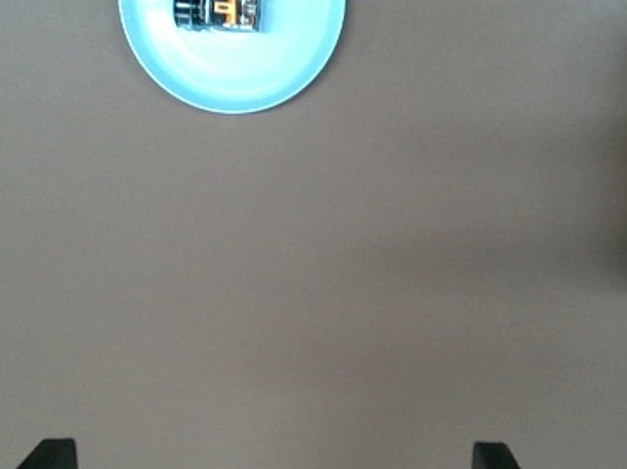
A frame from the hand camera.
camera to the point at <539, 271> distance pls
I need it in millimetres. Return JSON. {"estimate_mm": 613}
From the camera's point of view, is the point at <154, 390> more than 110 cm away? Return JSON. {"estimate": false}
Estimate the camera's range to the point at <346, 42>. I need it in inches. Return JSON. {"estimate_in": 22.3}
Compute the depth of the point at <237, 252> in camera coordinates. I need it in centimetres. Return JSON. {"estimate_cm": 60.9}
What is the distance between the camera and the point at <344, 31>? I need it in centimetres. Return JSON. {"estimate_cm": 56.4}
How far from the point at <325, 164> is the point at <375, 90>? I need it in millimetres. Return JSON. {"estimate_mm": 77}
